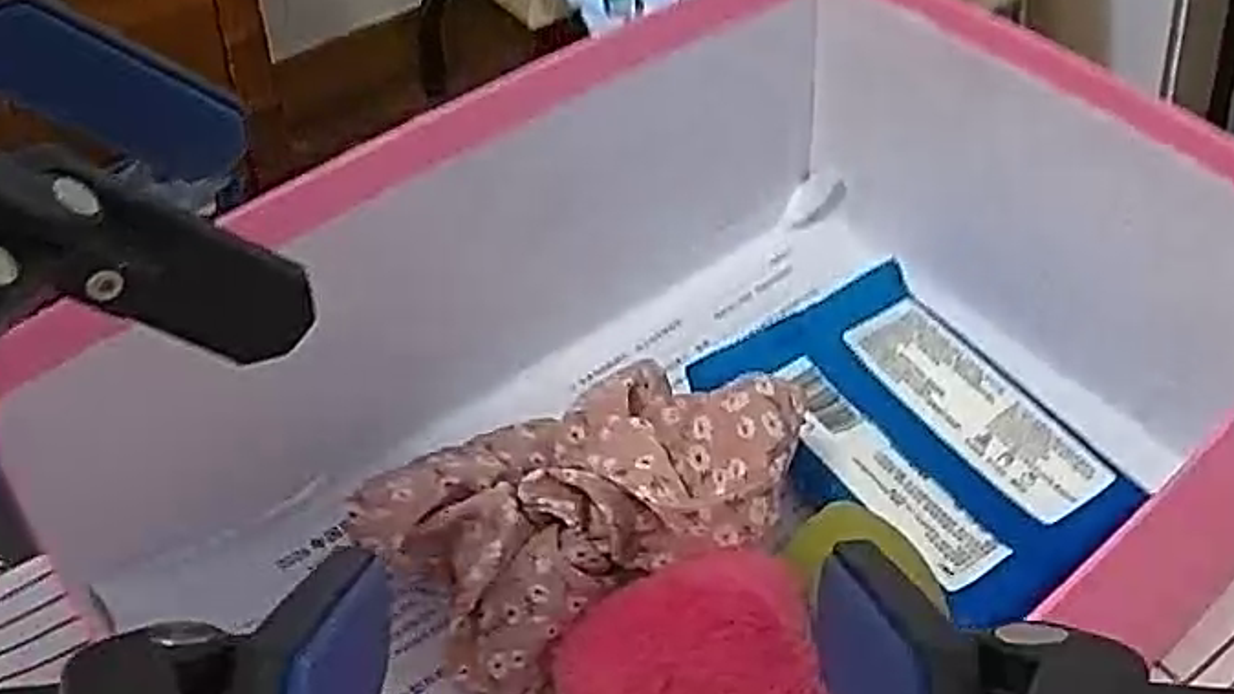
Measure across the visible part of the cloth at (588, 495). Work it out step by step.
Actual size: about 8.8 cm
Edges: (450, 597), (747, 379)
Apparent size = sqrt((747 - 450)^2 + (597 - 379)^2) = 368 px
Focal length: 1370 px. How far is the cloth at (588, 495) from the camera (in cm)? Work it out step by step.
Distance = focal length * actual size / apparent size = 1370 * 8.8 / 368 = 32.8 cm
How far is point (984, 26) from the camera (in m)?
0.36
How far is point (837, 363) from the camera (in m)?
0.39
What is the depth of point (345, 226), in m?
0.34
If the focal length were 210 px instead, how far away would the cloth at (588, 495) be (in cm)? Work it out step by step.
Distance = focal length * actual size / apparent size = 210 * 8.8 / 368 = 5.0 cm
